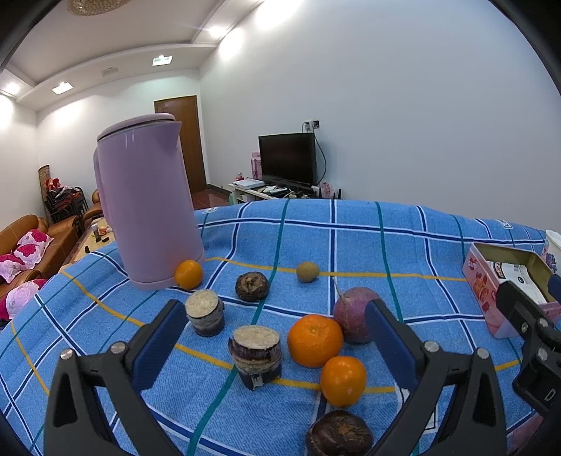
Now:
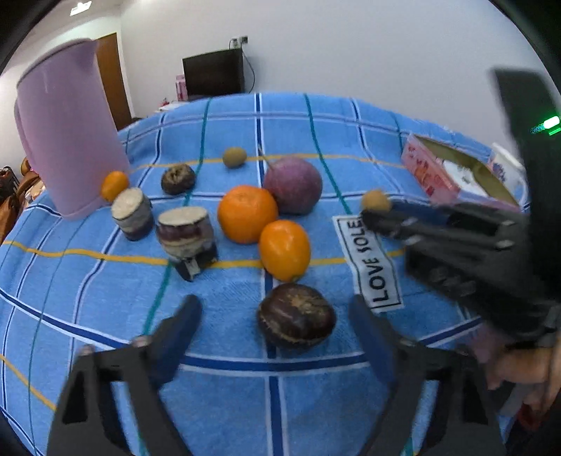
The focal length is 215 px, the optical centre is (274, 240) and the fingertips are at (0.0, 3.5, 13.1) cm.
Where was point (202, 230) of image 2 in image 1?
[272, 355]
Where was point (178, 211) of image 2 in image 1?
[252, 330]
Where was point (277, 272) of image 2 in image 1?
[332, 399]
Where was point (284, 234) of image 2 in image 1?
[345, 369]
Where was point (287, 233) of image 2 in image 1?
[347, 368]
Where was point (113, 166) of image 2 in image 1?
[188, 252]
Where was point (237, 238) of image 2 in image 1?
[302, 361]
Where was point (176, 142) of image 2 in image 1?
[252, 241]
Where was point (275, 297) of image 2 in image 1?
[326, 424]
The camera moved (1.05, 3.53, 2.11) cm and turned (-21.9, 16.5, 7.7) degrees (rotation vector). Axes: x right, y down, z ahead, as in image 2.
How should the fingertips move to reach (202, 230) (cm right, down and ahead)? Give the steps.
Same point in image 1: (272, 355)
Lens distortion: too large to triangulate
Estimated depth ≈ 13.7 cm
Right of the camera = (x - centre x) * depth / focal length = (202 - 274) * 13.7 / 215 = -4.6 cm
Down from the camera = (y - centre y) * depth / focal length = (230 - 240) * 13.7 / 215 = -0.6 cm
From the fingertips = (right, down, depth) - fingertips = (-4.6, -0.6, 13.7) - (0.0, 3.5, 13.1) = (-4.6, -4.1, 0.6) cm
Between the fingers? no
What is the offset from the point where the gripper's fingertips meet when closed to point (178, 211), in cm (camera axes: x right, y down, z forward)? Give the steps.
Same point in image 1: (252, 330)
Lens distortion: too large to triangulate
Estimated depth ≈ 14.5 cm
Right of the camera ≈ -7.0 cm
Down from the camera ≈ -2.1 cm
From the fingertips = (right, down, depth) - fingertips = (-7.0, -2.1, 14.5) - (0.0, 3.5, 13.1) = (-7.0, -5.6, 1.4) cm
Between the fingers? no
